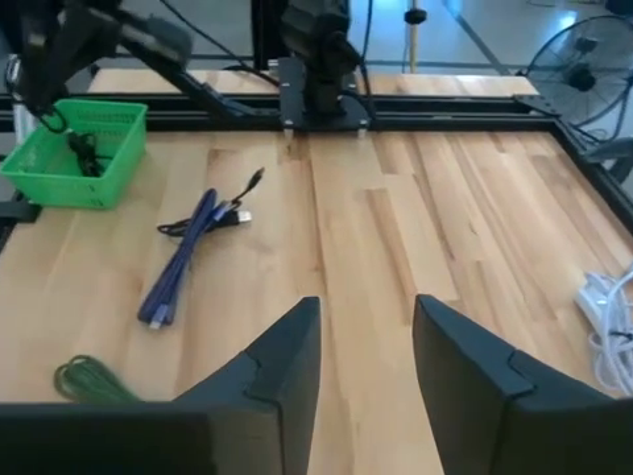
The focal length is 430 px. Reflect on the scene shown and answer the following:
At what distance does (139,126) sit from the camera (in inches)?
21.04

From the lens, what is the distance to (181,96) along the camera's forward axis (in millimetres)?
636

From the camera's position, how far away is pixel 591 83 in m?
2.011

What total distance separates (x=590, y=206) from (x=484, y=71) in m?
2.540

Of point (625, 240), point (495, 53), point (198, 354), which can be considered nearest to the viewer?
point (198, 354)

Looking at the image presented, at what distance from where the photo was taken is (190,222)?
1.496 ft

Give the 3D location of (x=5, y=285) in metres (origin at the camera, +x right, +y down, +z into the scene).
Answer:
(-0.302, 0.047, 0.422)

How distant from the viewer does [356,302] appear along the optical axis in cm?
42.8

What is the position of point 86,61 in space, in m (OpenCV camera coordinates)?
(-0.194, -0.149, 0.366)

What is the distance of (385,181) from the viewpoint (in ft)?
1.842

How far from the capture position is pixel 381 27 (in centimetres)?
303.8

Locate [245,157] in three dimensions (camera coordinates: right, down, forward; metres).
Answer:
(-0.095, -0.108, 0.582)

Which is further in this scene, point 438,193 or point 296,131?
point 296,131

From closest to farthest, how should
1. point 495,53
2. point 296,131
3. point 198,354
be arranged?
point 198,354, point 296,131, point 495,53

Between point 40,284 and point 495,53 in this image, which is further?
point 495,53

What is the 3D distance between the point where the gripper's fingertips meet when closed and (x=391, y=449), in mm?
273

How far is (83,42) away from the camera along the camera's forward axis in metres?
0.349

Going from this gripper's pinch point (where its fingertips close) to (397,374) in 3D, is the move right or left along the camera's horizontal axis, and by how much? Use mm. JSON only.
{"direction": "right", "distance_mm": 58}

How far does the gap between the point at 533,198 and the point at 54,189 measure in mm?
576

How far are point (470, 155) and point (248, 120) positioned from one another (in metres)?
0.324

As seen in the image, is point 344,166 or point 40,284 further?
point 344,166

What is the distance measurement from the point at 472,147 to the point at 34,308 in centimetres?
58.0

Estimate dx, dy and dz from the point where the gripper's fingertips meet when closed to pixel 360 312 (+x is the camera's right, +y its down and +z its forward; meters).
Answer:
(0.030, 0.054, 0.311)

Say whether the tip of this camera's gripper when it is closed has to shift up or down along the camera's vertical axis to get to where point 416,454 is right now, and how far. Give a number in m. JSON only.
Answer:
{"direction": "down", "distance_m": 0.151}

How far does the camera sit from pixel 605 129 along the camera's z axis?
2238 millimetres

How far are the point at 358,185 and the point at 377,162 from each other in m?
0.059

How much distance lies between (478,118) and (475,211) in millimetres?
208
